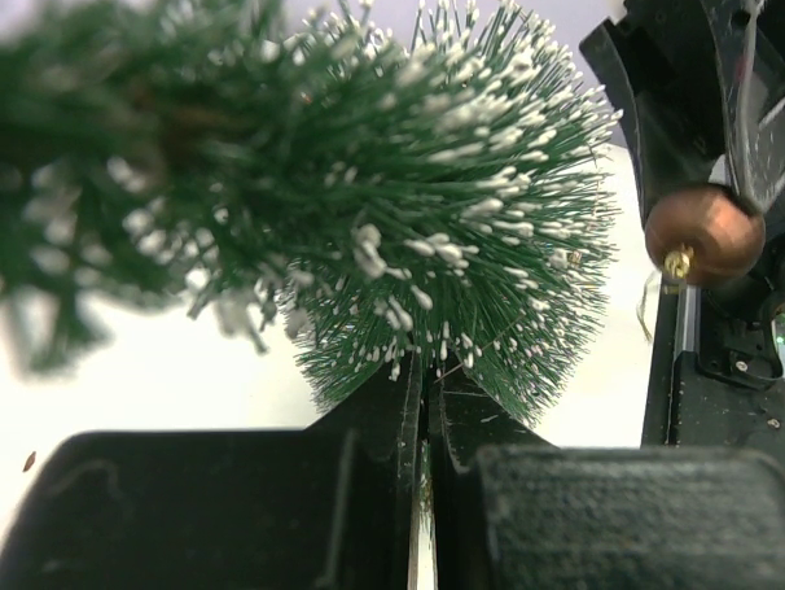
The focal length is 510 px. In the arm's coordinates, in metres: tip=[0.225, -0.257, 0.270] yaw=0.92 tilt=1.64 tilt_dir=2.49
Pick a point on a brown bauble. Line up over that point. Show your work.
Brown bauble: pixel (697, 226)
Where the gripper would land: (400, 572)
Error right in the picture ≈ 0.112 m
Error up in the picture ≈ 0.069 m
Picture right, in the arm's axes = (cos(yaw), sin(yaw)) = (cos(0.92), sin(0.92)) = (0.606, 0.796)
Picture up, in the arm's axes = (-sin(yaw), cos(yaw)) = (-0.796, 0.606)
Move = error right * picture right + error up * picture up = 0.112 * (0.606, 0.796) + 0.069 * (-0.796, 0.606) = (0.013, 0.131) m
Target = tip + move = (0.225, -0.257) + (0.013, 0.131) = (0.238, -0.126) m
Length of the move = sqrt(0.013^2 + 0.131^2) = 0.132 m
Lined up before the move (within 0.02 m)? 0.132 >= 0.02, so no
